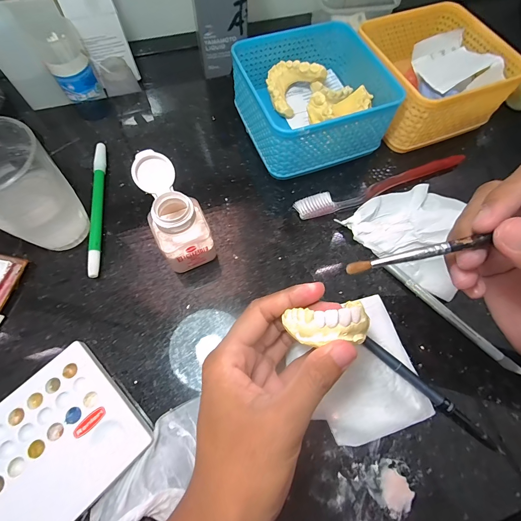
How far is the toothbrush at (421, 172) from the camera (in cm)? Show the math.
Opposite edges: (293, 207), (464, 159)
Real size parallel to the image plane ≈ 17.7 cm
Apparent size = √((464 − 293)² + (207 − 159)²) = 178 px
Focal length ≈ 290 px
Distance = focal length × real size / apparent size = 290 × 17.7 / 178 = 28.8 cm
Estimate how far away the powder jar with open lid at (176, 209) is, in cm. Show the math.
Opposite edges: (147, 149), (197, 267)
Real size parallel to the image plane ≈ 10.3 cm
Apparent size = √((197 − 147)² + (267 − 149)²) = 128 px
Distance = focal length × real size / apparent size = 290 × 10.3 / 128 = 23.3 cm
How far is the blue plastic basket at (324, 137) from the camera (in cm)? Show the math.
Opposite edges: (244, 128), (400, 84)
Real size parallel to the image plane ≈ 16.7 cm
Apparent size = √((400 − 244)² + (128 − 84)²) = 162 px
Distance = focal length × real size / apparent size = 290 × 16.7 / 162 = 29.9 cm
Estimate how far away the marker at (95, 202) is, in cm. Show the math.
Opposite edges: (101, 142), (93, 279)
Real size parallel to the image plane ≈ 12.9 cm
Apparent size = √((101 − 93)² + (279 − 142)²) = 137 px
Distance = focal length × real size / apparent size = 290 × 12.9 / 137 = 27.3 cm
